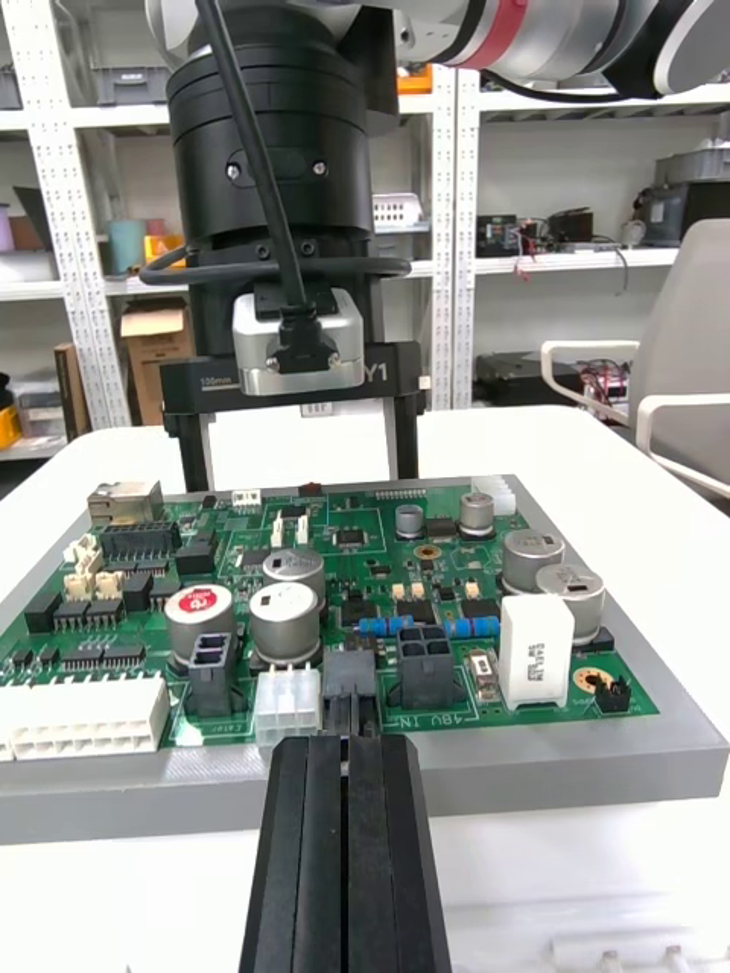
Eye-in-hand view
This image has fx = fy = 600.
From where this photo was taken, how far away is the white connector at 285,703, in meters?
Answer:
0.134 meters
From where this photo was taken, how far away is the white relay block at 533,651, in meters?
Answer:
0.135 meters
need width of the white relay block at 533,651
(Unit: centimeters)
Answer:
1.6 centimeters
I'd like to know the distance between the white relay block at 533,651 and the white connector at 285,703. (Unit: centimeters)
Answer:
5.7 centimeters
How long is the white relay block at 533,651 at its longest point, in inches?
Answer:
1.0 inches
